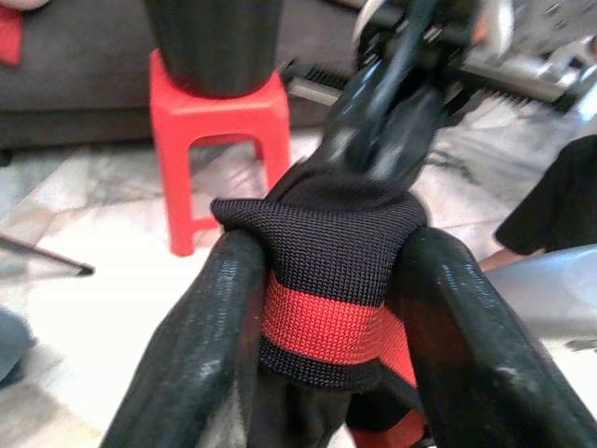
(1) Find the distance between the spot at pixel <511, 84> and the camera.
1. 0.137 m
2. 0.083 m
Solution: 1
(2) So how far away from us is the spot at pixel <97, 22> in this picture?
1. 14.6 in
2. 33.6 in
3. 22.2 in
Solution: 2
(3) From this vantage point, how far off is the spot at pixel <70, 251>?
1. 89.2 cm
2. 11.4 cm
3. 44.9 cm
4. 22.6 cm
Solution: 1
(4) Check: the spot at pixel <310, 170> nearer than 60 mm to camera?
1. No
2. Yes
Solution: 1
